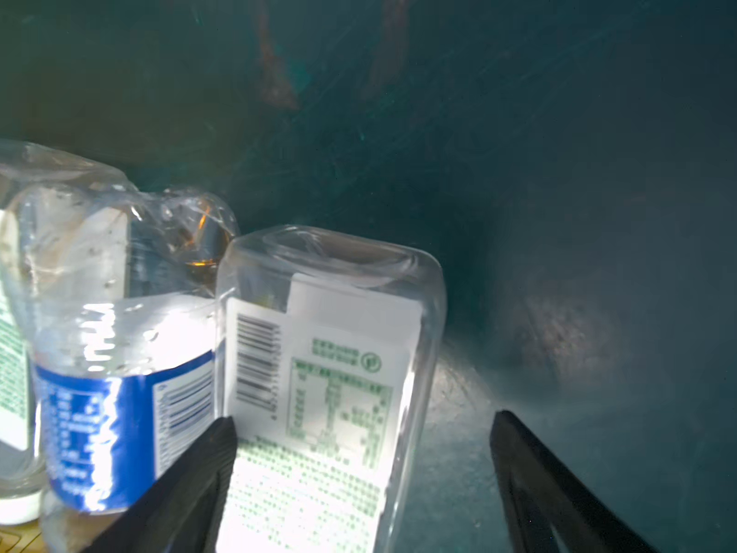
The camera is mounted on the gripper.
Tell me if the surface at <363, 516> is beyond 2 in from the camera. yes
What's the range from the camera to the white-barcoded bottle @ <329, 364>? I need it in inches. The camera is 3.3 in from the white-barcoded bottle @ <329, 364>.
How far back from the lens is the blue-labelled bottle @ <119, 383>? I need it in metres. Somewhere near 0.086 m.
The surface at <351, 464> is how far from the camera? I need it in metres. Its depth is about 0.090 m.
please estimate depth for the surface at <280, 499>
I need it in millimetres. Estimated at 97 mm.
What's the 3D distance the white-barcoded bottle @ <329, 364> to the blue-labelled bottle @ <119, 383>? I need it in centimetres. Somewhere around 6.0 cm.
